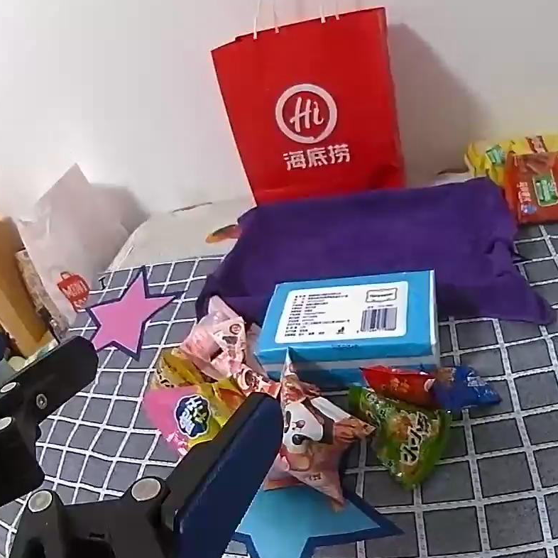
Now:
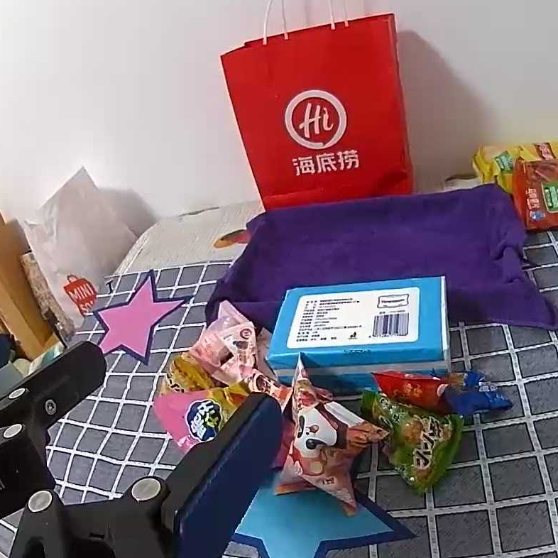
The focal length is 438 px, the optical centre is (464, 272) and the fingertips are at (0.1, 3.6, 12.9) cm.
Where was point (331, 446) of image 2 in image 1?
[317, 441]
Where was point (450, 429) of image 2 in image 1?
[438, 425]
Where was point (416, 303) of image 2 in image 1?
[404, 297]
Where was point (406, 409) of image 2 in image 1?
[393, 404]
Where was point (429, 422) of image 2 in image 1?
[417, 417]
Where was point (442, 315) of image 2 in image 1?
[431, 309]
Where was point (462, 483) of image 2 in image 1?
[450, 479]
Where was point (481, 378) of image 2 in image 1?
[470, 372]
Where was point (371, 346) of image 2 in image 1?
[359, 341]
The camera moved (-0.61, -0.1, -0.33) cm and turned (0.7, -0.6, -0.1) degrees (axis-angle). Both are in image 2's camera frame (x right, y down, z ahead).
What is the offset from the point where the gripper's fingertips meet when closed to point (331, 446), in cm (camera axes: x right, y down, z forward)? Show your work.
In image 1: (317, 441)
Lens distortion: too large to triangulate
Depth ≈ 26.4 cm
Right of the camera ≈ -8.8 cm
Down from the camera ≈ 11.4 cm
Offset = (right, down, depth) - fingertips = (-8.8, 11.4, 26.4) - (0.1, 3.6, 12.9) = (-8.9, 7.8, 13.5) cm
Would closing now pinch that exact spot? no
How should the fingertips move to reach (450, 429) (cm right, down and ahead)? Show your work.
In image 1: (438, 425)
Lens distortion: small
With the camera's turn undone = (438, 425) rotated by (-0.7, 0.6, 0.1) degrees = (442, 431)
Shift in x = 442 - 450 = -8 px, too small to triangulate
Depth ≈ 32.0 cm
Right of the camera ≈ -1.1 cm
Down from the camera ≈ 12.0 cm
Offset = (right, down, depth) - fingertips = (-1.1, 12.0, 32.0) - (0.1, 3.6, 12.9) = (-1.2, 8.4, 19.1) cm
Would closing now pinch that exact spot? no
